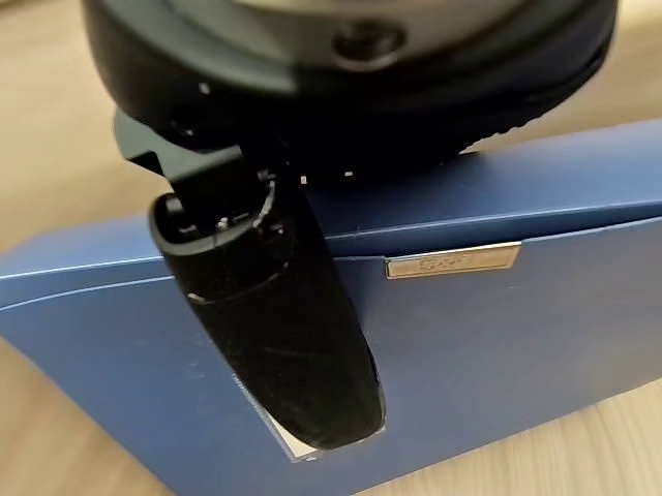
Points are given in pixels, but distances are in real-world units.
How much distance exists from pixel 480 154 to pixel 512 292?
50 mm

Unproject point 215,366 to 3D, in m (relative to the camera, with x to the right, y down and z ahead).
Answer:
(-0.040, 0.038, 0.111)

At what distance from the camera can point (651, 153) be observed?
0.107 meters

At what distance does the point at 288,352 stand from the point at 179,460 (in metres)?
0.113

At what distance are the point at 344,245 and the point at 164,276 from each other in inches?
1.98

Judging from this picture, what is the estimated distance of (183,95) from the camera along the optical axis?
0.051 meters

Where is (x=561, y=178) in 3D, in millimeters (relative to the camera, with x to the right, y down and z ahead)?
(74, -26, 100)

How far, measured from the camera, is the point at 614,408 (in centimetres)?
19.2

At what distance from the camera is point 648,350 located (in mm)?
163

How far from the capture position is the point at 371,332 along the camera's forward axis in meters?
0.109

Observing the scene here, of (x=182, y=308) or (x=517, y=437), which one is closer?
(x=182, y=308)

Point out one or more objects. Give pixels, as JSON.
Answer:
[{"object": "blue folder", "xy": [495, 341]}]

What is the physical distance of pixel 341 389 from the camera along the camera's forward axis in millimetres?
82

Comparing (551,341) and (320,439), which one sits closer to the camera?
(320,439)

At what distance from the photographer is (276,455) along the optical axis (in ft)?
0.490

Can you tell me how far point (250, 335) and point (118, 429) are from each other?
96 mm

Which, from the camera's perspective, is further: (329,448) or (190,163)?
(329,448)

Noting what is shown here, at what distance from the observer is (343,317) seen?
0.245ft
